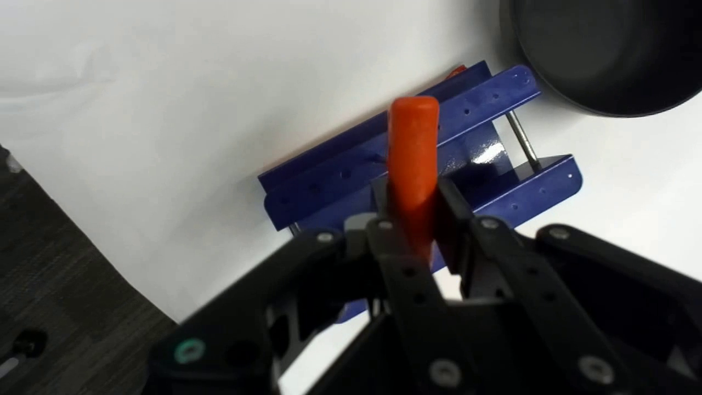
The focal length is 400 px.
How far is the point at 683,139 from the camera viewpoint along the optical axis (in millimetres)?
343

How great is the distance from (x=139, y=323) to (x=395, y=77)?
1135mm

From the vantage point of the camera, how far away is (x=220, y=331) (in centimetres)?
8.3

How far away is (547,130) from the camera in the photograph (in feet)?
1.095

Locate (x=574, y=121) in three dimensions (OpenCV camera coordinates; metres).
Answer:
(0.184, -0.065, 0.335)

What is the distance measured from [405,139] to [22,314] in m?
1.387

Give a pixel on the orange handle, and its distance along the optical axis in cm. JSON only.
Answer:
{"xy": [414, 143], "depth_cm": 14.6}

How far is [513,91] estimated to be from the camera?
0.263 meters

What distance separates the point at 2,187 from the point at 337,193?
1.277 meters

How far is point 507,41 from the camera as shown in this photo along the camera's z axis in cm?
32.4

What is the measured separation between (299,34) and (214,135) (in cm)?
10.4

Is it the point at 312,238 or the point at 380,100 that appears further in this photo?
the point at 380,100

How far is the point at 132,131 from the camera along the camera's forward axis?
1.010ft

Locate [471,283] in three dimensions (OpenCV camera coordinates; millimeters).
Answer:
(36, 25, 121)

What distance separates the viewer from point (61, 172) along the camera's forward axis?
11.88 inches

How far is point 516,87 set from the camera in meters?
0.263

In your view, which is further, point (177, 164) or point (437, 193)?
point (177, 164)

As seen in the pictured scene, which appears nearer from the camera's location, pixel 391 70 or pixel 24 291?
pixel 391 70
